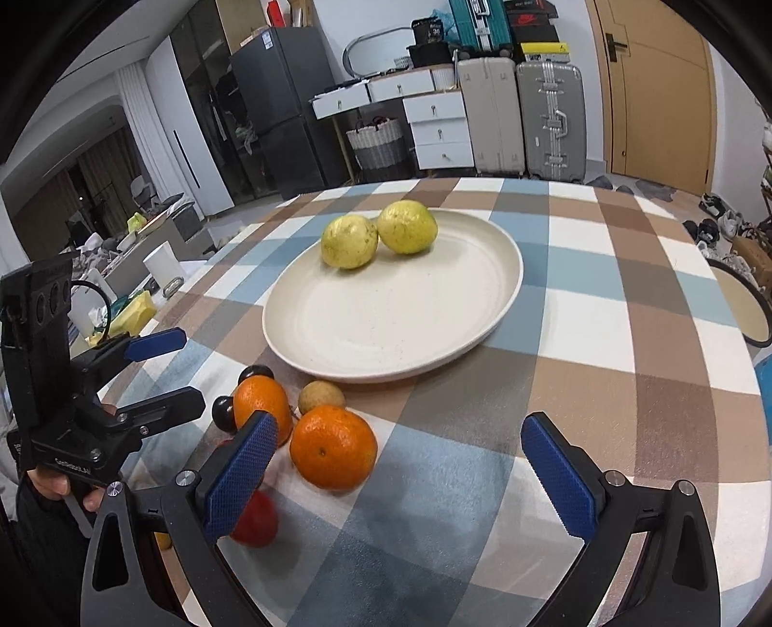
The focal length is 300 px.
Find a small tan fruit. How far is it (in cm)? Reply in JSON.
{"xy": [321, 396], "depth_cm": 14.9}
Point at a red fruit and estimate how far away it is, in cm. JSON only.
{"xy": [256, 524], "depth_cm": 10.5}
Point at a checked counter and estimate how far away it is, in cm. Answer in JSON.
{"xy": [603, 338], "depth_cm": 15.7}
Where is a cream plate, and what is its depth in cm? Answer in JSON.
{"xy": [386, 338], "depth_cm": 19.5}
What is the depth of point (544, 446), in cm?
8.8
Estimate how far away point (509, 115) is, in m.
1.152
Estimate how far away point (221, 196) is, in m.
2.463
